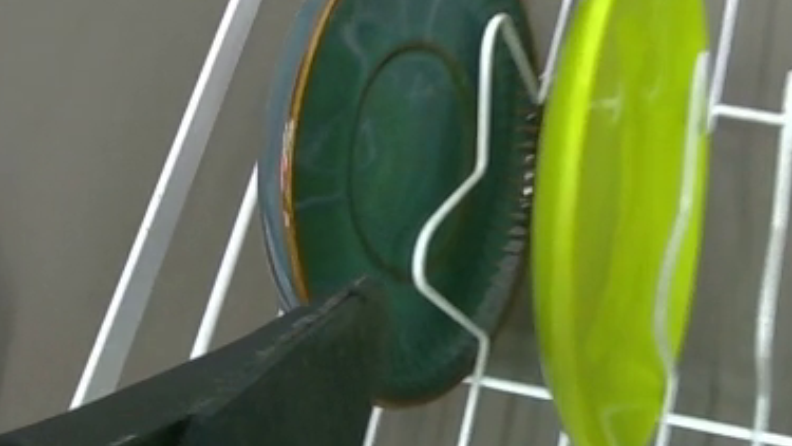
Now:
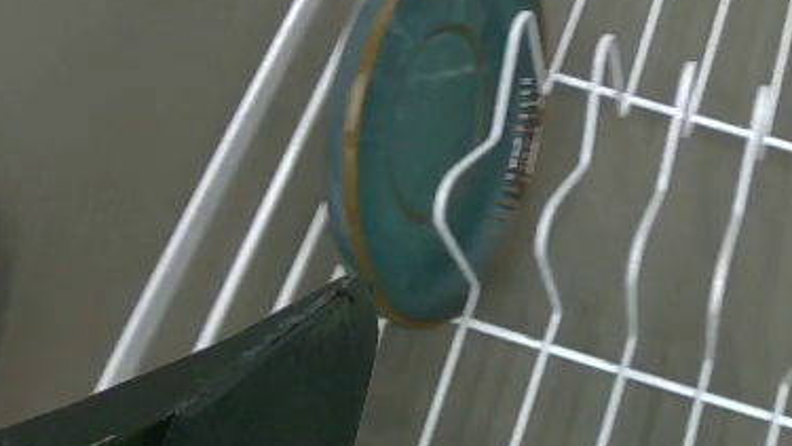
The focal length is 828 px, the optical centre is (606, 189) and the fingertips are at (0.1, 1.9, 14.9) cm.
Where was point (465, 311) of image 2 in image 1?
[476, 369]
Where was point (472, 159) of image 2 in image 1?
[454, 199]
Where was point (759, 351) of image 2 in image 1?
out of view
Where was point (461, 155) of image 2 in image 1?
[443, 196]
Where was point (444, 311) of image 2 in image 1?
[451, 374]
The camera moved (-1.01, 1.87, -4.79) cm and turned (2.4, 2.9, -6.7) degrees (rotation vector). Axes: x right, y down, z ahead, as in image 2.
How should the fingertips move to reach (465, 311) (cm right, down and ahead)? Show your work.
Match in image 1: (476, 369)
Lens distortion: small
With the camera's turn undone = (476, 369) rotated by (-2.4, -2.9, 6.7) degrees = (409, 388)
Shift in y = 388 - 311 = 77 px
Pixels from centre = 388 - 189 = 199 px
Depth = (focal length * move down - pixels from centre * move ahead) / shift = (828 * 1.87 - 199 * (-4.79)) / 77 = (1548.36 - (-953.21)) / 77 = 2501.57 / 77 = 32.5 cm
Right of the camera = (x - centre x) * depth / focal length = (465 - 606) * 32.5 / 828 = -5.5 cm
Down from the camera = (y - centre y) * depth / focal length = (311 - 189) * 32.5 / 828 = 4.8 cm
Offset = (right, down, depth) - fingertips = (-5.5, 4.8, 32.5) - (0.1, 1.9, 14.9) = (-5.6, 2.9, 17.6) cm
Between the fingers? no
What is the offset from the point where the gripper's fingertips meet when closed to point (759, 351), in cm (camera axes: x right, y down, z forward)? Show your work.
Match in image 1: out of view, so can't triangulate
Depth by eye ~ 33.5 cm
Right of the camera = (x - centre x) * depth / focal length = (759 - 606) * 33.5 / 828 = 6.2 cm
Down from the camera = (y - centre y) * depth / focal length = (351 - 189) * 33.5 / 828 = 6.6 cm
Offset = (right, down, depth) - fingertips = (6.2, 6.6, 33.5) - (0.1, 1.9, 14.9) = (6.1, 4.7, 18.6) cm
Between the fingers? no
